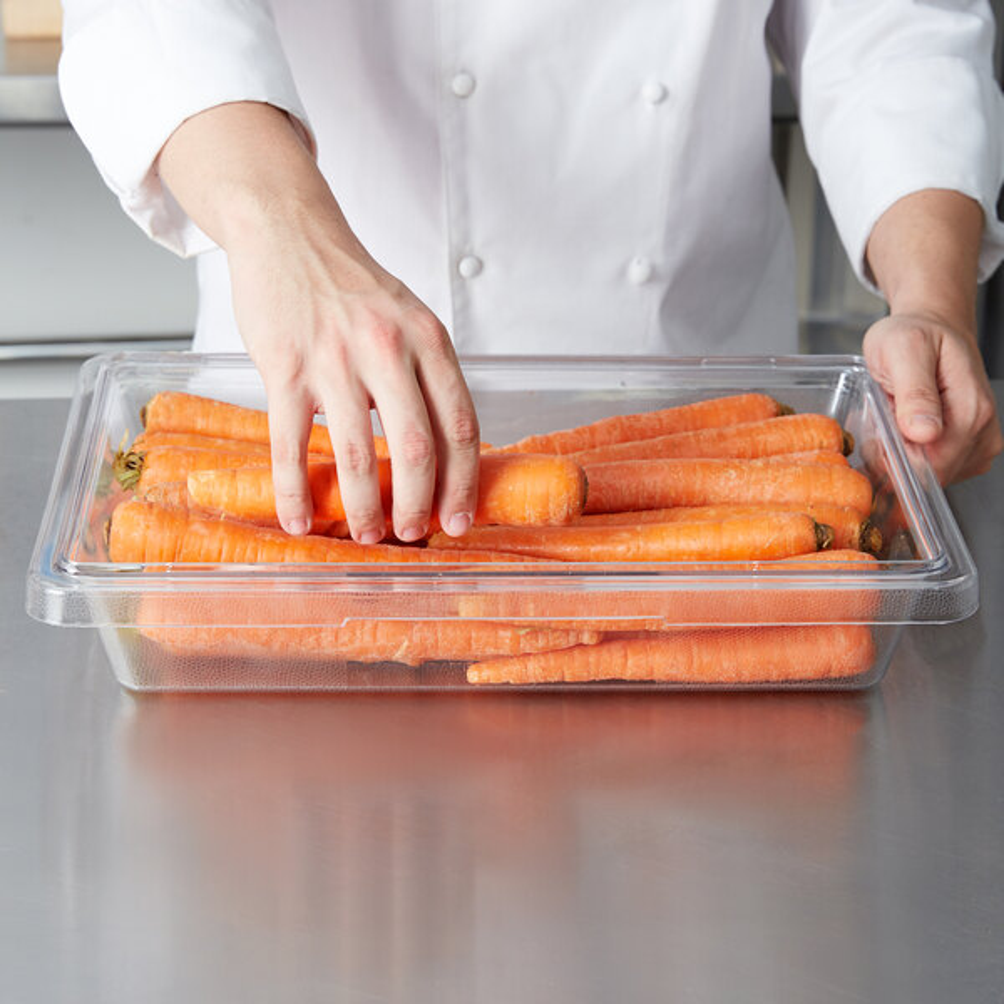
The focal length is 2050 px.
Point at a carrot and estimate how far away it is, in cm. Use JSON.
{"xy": [368, 640], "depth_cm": 98.7}
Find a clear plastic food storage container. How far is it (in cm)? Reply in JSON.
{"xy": [522, 594], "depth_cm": 96.0}
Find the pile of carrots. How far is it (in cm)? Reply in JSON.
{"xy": [536, 526], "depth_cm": 104.6}
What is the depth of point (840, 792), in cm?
96.3
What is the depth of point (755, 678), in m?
1.015
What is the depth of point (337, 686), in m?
1.019
